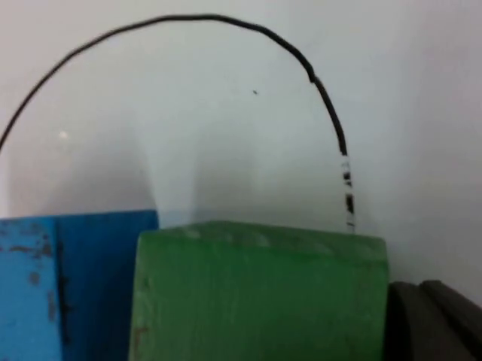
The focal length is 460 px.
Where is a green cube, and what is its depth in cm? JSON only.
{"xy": [260, 297], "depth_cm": 9.0}
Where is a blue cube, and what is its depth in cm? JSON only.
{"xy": [76, 286], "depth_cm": 10.2}
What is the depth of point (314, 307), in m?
0.088
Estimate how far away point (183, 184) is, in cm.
14.3
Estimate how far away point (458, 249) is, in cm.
12.2
